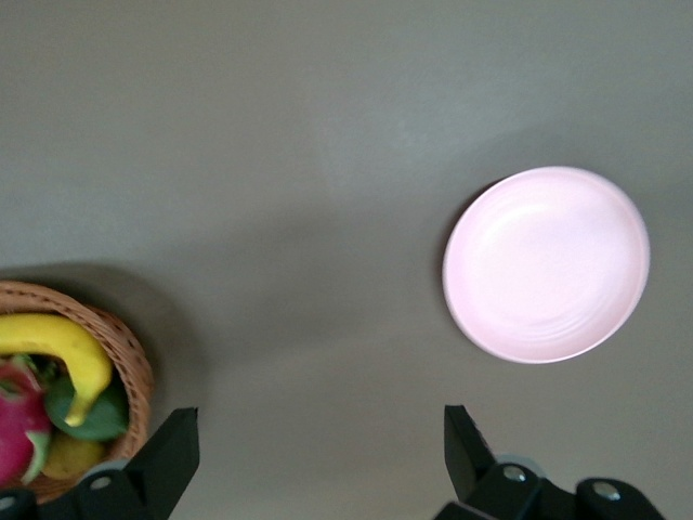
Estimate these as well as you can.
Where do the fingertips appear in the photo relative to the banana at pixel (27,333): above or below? below
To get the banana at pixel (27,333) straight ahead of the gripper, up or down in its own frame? down
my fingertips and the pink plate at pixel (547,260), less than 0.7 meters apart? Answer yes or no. yes
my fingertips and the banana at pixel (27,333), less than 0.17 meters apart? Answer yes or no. no
